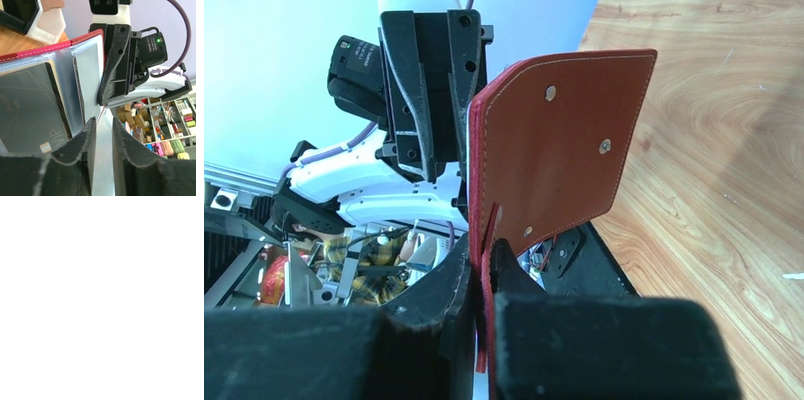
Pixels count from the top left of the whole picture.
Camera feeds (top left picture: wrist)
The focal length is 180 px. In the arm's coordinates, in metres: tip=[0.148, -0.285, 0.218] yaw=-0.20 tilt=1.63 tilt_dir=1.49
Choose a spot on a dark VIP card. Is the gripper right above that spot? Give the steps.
Dark VIP card: at (15, 110)
Where the gripper would land: (49, 136)
Offset right in the picture ~ -0.042 m
Offset up in the picture ~ -0.002 m
Picture right, in the arm's axes = (cos(yaw), sin(yaw)) = (cos(-0.20), sin(-0.20)) = (0.980, -0.199)
Picture up, in the arm's axes = (-sin(yaw), cos(yaw)) = (0.199, 0.980)
Move = offset right * picture right + offset up * picture up = -0.042 * (0.980, -0.199) + (-0.002) * (0.199, 0.980) = (-0.042, 0.006) m
Goal = tip + move = (0.148, -0.285) + (-0.042, 0.006) = (0.106, -0.279) m
Length of the move = sqrt((-0.042)**2 + 0.006**2) = 0.042 m
Lined up (within 0.02 m)? 0.042 >= 0.02, so no
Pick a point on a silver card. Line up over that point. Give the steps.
Silver card: at (87, 77)
Where the gripper would land: (49, 136)
Offset right in the picture ~ -0.013 m, after correcting for the viewing angle (in raw pixels, the point is right of the landing spot)
Offset up in the picture ~ 0.051 m
Picture right, in the arm's axes = (cos(yaw), sin(yaw)) = (cos(-0.20), sin(-0.20)) = (0.980, -0.199)
Picture up, in the arm's axes = (-sin(yaw), cos(yaw)) = (0.199, 0.980)
Move = offset right * picture right + offset up * picture up = -0.013 * (0.980, -0.199) + 0.051 * (0.199, 0.980) = (-0.003, 0.053) m
Goal = tip + move = (0.148, -0.285) + (-0.003, 0.053) = (0.145, -0.232) m
Length of the move = sqrt((-0.003)**2 + 0.053**2) = 0.053 m
Lined up before moving (within 0.02 m)? 0.053 >= 0.02, so no
